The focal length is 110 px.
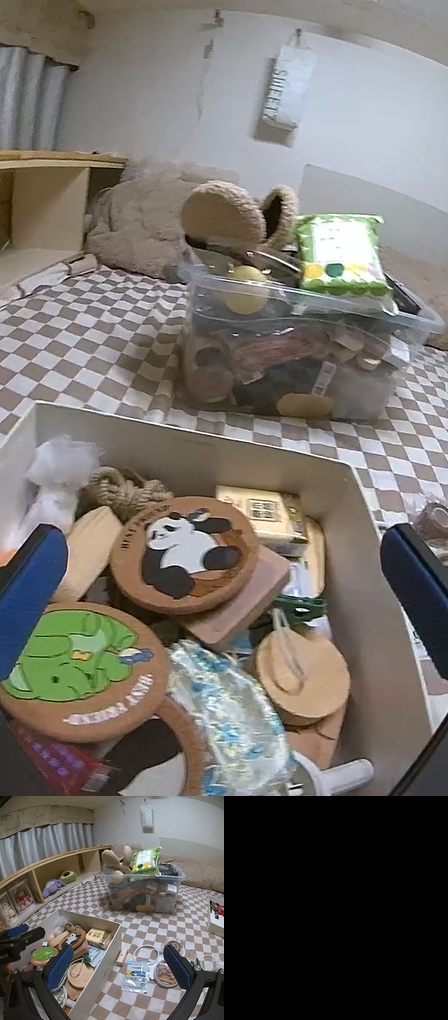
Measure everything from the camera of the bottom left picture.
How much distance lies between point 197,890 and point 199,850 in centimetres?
53.5

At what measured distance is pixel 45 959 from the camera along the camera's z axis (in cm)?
21.9

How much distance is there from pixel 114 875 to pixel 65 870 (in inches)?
30.87

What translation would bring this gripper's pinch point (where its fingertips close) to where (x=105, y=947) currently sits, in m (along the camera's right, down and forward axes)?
(-0.027, 0.064, 0.156)

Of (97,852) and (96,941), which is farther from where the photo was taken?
(97,852)

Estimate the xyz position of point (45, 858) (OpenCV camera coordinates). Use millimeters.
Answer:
(-659, -494, 811)

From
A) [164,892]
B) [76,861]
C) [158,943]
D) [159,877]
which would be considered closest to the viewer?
[158,943]

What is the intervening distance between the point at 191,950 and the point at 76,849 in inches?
53.56

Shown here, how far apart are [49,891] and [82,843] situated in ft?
2.595

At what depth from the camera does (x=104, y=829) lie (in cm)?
112.3

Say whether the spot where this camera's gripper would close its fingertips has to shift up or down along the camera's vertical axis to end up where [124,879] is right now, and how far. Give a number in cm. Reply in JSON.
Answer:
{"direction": "up", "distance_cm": 16.5}

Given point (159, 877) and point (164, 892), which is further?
point (164, 892)

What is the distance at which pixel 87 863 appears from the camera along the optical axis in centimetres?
112.3

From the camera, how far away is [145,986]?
0.209 meters

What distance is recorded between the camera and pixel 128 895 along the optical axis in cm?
48.7

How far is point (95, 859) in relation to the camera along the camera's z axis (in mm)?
1053

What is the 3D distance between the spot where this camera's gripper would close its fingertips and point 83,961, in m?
0.159

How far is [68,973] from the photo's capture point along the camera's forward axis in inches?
7.81

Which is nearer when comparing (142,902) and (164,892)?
(164,892)

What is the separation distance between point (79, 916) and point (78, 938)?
92 millimetres

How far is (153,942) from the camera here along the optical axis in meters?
0.335

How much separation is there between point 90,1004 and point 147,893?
0.452m

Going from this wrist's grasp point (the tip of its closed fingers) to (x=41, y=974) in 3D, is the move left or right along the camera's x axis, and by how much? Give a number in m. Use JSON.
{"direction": "left", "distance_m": 0.064}

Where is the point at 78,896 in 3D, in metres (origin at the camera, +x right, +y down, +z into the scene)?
(-0.227, -0.076, 0.699)

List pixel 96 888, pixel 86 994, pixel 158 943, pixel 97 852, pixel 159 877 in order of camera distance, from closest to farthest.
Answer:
1. pixel 86 994
2. pixel 158 943
3. pixel 159 877
4. pixel 96 888
5. pixel 97 852

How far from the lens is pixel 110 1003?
0.599 ft

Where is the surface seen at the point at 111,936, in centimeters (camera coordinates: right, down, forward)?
(-0.3, 8.6, 31.1)
